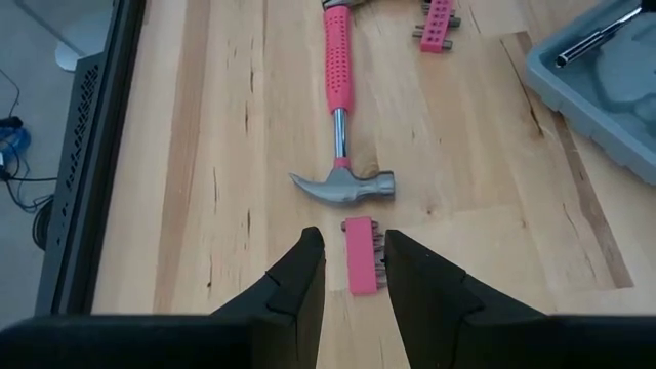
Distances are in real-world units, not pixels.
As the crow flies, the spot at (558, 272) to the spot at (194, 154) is 27.7 centimeters.
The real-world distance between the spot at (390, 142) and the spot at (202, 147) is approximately 15.7 centimeters.
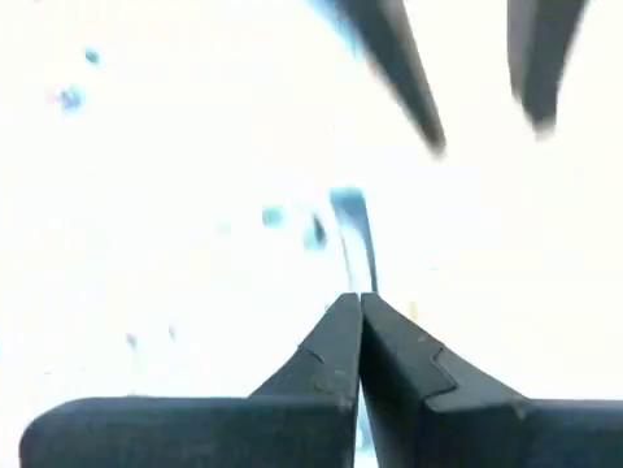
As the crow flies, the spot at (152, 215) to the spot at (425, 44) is 17.3 centimeters.
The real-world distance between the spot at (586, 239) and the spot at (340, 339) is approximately 15.0 centimeters.
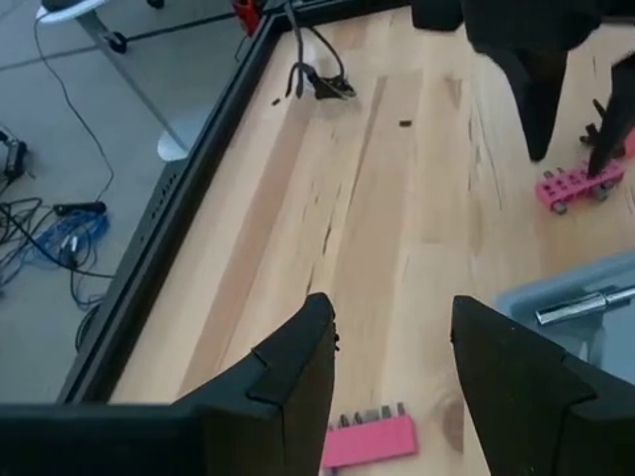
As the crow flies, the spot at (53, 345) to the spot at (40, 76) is 239.6 centimeters.
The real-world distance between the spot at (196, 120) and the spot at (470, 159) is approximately 191.0 centimeters.
